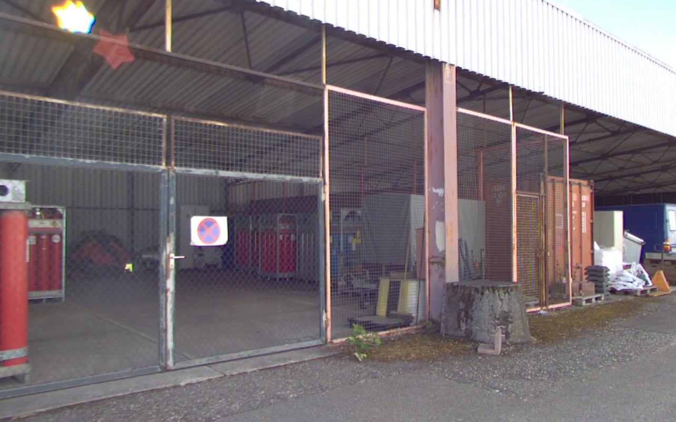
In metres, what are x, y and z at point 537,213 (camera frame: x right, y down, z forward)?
(3.56, 0.05, 9.43)

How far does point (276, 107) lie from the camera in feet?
49.1

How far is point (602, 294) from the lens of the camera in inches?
429

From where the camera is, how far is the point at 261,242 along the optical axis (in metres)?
15.6

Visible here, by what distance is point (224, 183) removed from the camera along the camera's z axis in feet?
69.5

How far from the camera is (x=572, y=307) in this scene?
9828mm

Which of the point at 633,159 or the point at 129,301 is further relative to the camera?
the point at 633,159

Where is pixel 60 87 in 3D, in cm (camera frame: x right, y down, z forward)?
(-598, -255, 1118)

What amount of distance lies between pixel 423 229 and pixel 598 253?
22.1ft

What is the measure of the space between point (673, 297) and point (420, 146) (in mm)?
7385

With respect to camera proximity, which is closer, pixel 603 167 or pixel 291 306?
pixel 291 306

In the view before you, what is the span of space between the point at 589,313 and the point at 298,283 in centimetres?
746

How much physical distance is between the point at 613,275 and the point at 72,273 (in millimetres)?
14962

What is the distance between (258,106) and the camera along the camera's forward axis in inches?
582

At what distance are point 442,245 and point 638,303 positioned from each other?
4.97 meters

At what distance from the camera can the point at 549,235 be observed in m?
9.71

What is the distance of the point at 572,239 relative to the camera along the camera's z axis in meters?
10.3

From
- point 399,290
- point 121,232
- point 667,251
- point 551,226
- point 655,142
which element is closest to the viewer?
point 399,290

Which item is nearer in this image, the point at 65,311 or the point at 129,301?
the point at 65,311

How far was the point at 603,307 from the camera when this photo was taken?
386 inches

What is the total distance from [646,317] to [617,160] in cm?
2113

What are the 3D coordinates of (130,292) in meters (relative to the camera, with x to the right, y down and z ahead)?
(-4.79, 1.81, 11.93)

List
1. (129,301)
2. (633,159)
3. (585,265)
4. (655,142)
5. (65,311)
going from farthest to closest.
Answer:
(633,159) > (655,142) > (585,265) > (129,301) > (65,311)
